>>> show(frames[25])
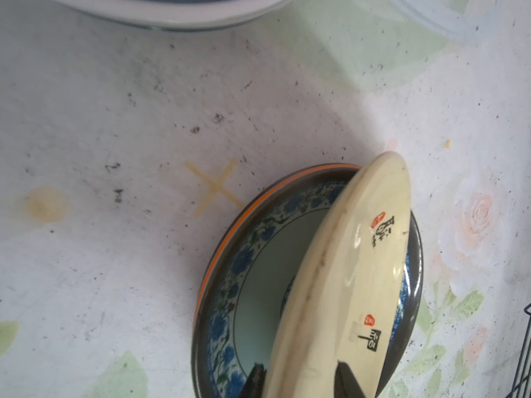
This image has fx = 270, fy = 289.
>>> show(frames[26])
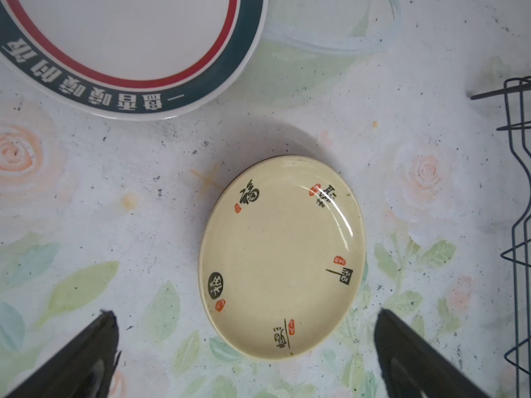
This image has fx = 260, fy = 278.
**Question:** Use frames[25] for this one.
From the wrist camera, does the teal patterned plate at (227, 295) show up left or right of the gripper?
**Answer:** Left

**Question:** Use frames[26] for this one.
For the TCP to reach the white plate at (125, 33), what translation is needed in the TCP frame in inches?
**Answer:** 3.1 in left / 3.5 in up / 5.3 in forward

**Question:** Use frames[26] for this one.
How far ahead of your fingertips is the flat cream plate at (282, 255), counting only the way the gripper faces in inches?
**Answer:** 4.4 in

